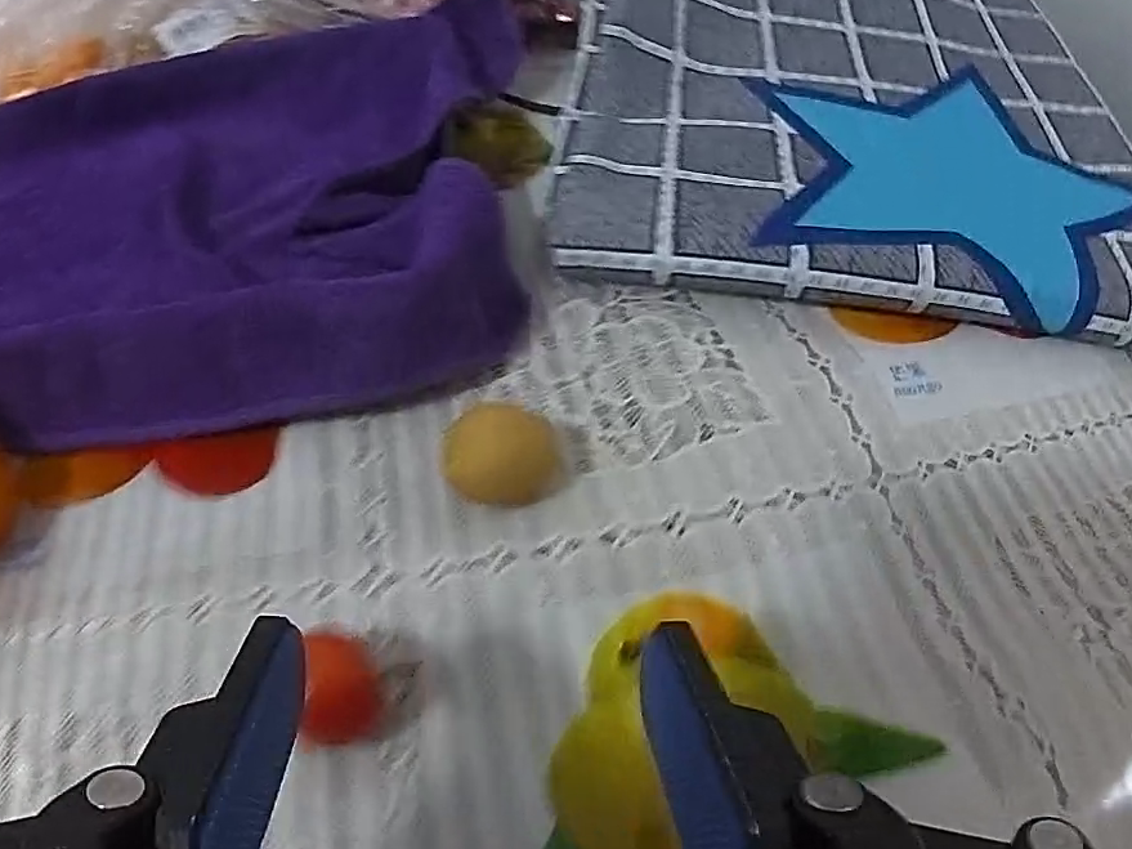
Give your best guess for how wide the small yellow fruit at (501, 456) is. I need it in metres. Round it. 0.03 metres
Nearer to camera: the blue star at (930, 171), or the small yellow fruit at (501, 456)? the small yellow fruit
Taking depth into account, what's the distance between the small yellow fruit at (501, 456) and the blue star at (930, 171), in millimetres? 187 millimetres
